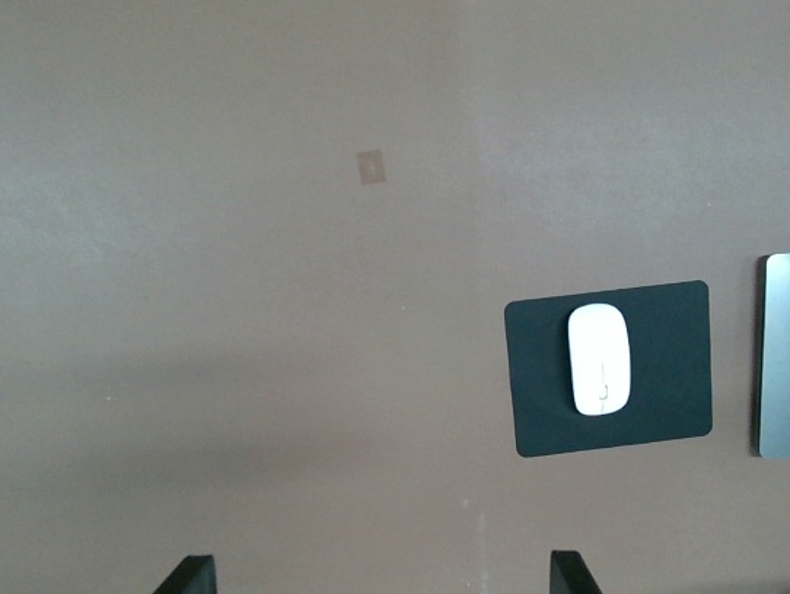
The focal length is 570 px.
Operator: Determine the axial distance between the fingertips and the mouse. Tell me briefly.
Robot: About 394 mm.
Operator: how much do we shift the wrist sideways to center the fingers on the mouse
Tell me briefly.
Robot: Roughly 185 mm to the right for the mouse.
